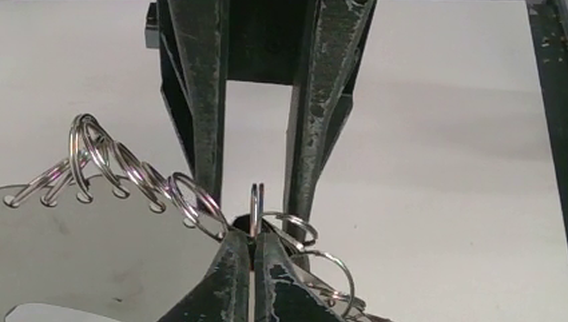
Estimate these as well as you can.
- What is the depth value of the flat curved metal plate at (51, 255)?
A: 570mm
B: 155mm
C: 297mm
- B
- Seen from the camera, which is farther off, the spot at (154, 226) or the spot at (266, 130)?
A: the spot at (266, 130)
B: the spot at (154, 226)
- A
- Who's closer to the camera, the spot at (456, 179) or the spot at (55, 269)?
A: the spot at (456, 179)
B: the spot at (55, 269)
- B
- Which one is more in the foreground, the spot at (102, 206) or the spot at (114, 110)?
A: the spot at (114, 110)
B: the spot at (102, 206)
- B
